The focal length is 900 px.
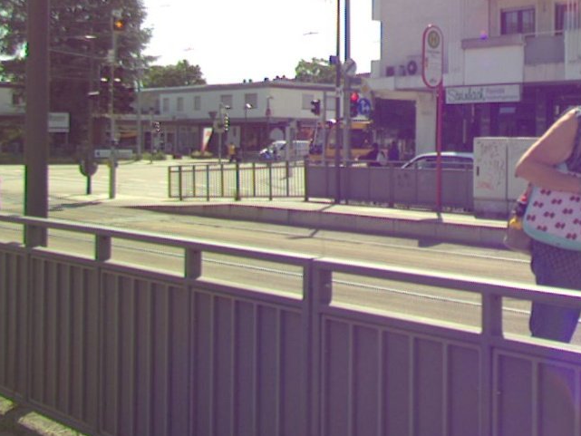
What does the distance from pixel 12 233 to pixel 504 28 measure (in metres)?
17.2

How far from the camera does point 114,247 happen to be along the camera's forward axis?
48.8ft

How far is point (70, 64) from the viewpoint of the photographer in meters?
82.6

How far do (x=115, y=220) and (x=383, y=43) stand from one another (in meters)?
15.5

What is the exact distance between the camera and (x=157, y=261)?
1310 cm

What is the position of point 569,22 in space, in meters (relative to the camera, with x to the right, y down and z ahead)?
(8.80, -6.00, 27.32)

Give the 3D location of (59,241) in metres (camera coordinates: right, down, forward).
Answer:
(-3.63, 0.32, 15.91)

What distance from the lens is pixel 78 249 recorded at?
580 inches

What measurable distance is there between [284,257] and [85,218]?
889 centimetres

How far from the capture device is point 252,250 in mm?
14205

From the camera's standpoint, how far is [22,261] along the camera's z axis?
34.4ft

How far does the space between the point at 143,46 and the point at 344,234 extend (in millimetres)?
67168

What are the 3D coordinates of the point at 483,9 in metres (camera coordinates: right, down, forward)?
(6.35, -6.70, 29.09)

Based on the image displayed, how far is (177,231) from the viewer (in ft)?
58.2

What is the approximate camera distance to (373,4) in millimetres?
34925

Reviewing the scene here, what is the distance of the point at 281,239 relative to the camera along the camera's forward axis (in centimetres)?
1593
